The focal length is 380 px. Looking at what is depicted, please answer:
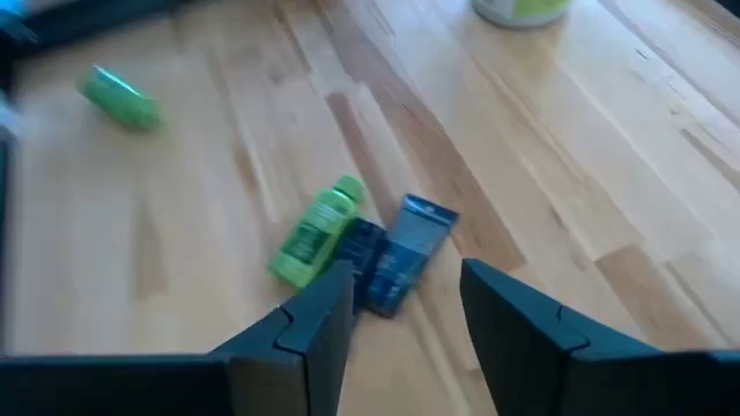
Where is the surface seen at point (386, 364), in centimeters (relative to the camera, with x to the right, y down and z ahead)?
(0.6, 11.1, 26.1)

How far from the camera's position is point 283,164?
342mm

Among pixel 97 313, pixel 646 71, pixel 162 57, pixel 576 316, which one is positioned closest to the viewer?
pixel 576 316

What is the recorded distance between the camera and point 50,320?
0.979 feet

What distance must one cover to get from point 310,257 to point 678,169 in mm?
305

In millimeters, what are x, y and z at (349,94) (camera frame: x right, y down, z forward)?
(-28, -112, 372)

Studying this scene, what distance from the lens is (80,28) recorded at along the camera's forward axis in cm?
43.6

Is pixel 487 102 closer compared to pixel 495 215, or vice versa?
pixel 495 215

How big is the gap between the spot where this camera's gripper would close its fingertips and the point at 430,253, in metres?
0.174

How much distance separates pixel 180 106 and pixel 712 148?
493 mm

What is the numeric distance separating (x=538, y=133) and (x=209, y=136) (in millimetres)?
309

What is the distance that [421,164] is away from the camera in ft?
1.078

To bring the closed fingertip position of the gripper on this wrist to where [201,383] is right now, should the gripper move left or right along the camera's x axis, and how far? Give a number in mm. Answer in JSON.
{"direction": "left", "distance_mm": 27}

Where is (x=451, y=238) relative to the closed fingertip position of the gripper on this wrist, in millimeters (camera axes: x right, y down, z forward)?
(48, 7, 188)

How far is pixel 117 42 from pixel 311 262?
0.389 m

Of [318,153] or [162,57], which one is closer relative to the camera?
[318,153]

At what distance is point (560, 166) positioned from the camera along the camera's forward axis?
0.315 meters

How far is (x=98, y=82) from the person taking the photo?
1.237 ft

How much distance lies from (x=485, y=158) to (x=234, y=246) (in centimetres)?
22.7

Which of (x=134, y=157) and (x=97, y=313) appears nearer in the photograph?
(x=97, y=313)

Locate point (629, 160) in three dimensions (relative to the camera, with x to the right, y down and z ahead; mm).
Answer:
(211, -39, 311)

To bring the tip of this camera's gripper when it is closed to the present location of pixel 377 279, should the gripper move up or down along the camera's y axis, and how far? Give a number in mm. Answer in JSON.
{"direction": "down", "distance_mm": 33}

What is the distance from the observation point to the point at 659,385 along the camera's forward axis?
4.1 cm

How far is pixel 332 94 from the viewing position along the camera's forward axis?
374 mm

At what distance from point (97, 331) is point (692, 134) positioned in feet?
1.691

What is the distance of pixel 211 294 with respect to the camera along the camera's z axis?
0.296m

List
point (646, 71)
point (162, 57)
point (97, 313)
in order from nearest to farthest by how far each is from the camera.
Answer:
point (97, 313) → point (646, 71) → point (162, 57)
